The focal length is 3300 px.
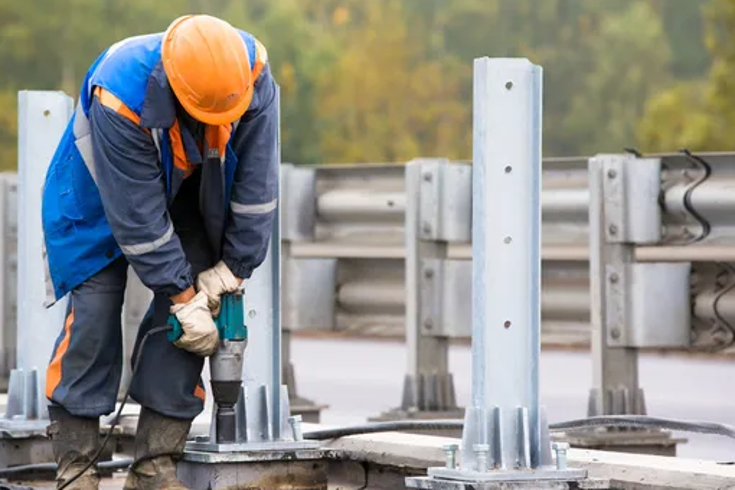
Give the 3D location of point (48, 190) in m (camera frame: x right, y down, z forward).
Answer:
(-1.12, -0.19, 11.58)

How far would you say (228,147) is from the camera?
11.3 meters

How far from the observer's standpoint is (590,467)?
11473 mm

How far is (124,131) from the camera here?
1078 cm

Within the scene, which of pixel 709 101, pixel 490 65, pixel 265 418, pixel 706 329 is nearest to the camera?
pixel 490 65

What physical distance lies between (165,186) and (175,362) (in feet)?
2.18

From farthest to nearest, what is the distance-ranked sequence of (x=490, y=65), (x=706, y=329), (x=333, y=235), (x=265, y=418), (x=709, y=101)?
(x=709, y=101), (x=333, y=235), (x=706, y=329), (x=265, y=418), (x=490, y=65)

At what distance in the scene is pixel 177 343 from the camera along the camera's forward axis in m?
11.2

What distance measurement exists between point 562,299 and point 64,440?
4768 mm

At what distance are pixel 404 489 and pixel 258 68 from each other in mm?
2299

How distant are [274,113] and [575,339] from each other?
15.0 ft

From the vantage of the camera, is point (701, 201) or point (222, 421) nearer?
point (222, 421)

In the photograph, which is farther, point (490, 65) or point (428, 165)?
point (428, 165)

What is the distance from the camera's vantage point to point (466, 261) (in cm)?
1656

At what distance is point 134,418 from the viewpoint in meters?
14.7

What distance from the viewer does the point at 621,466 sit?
11.3 metres

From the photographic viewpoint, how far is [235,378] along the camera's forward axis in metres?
11.5

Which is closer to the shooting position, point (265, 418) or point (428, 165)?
point (265, 418)

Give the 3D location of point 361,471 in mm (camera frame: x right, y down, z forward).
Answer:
(-26, 900, 13095)

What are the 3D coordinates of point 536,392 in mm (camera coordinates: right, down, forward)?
(531, 463, 10345)

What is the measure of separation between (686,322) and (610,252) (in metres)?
0.61

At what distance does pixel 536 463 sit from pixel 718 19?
65.8 m

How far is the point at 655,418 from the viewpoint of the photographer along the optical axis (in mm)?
11957
